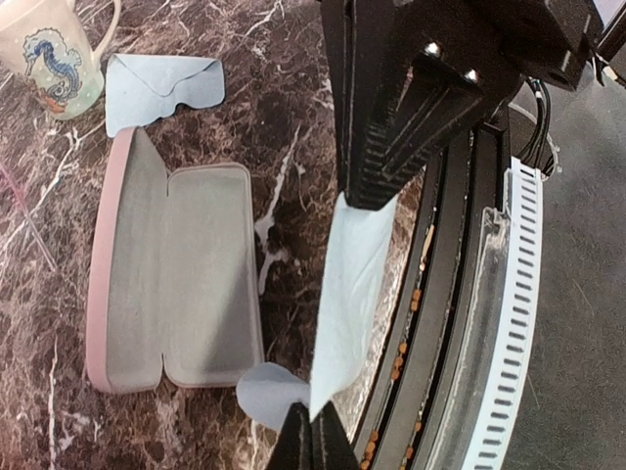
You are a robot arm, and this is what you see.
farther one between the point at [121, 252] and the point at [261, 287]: the point at [261, 287]
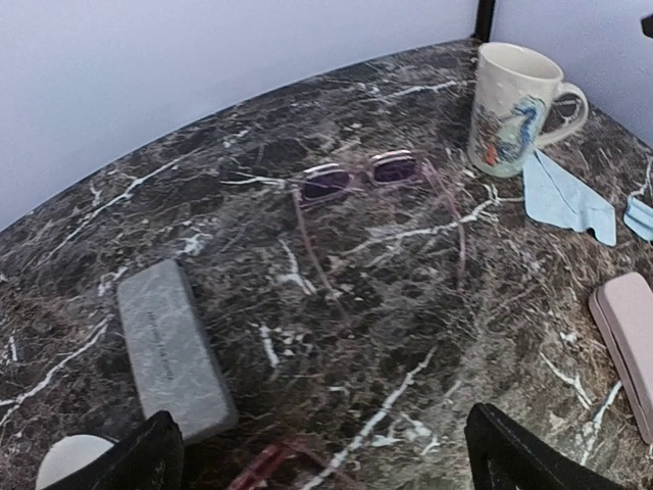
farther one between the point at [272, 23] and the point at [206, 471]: the point at [272, 23]
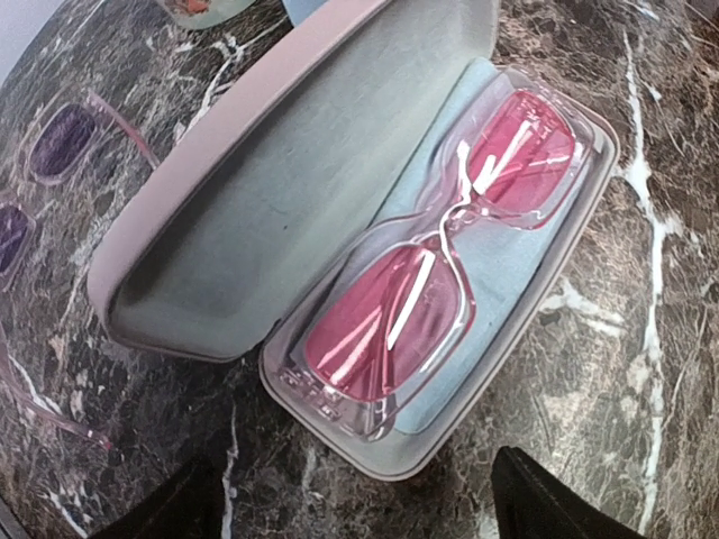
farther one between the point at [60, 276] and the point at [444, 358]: the point at [60, 276]
